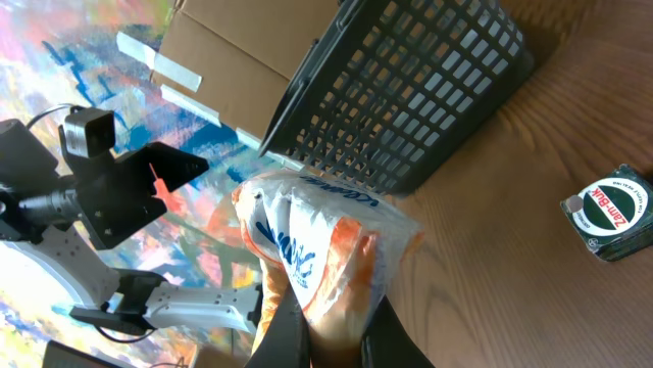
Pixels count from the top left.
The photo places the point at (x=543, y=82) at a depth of 460 mm.
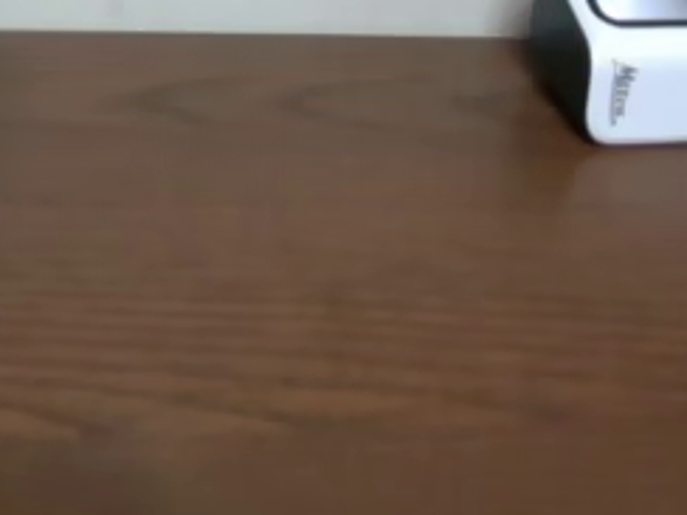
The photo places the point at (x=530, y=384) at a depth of 360 mm.
